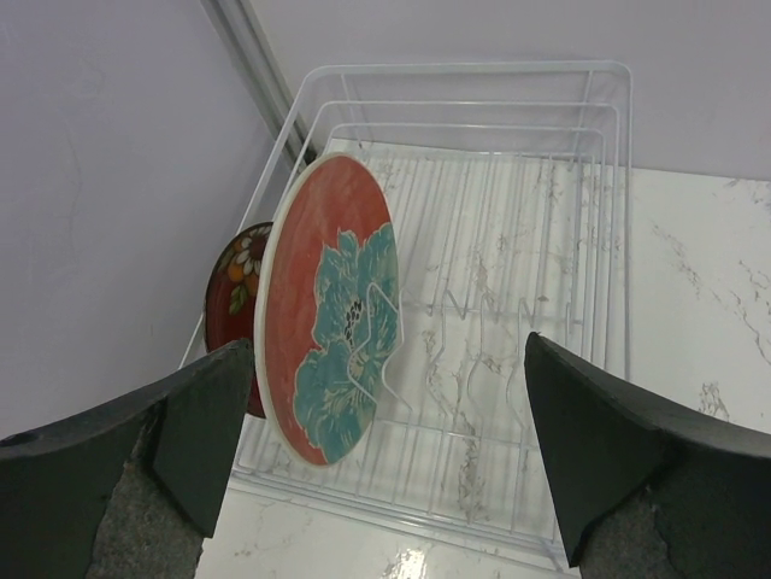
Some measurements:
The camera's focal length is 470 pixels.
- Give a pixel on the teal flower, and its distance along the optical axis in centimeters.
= x=327, y=327, 34.5 cm
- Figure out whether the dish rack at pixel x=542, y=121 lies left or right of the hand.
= right
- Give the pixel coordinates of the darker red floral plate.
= x=235, y=296
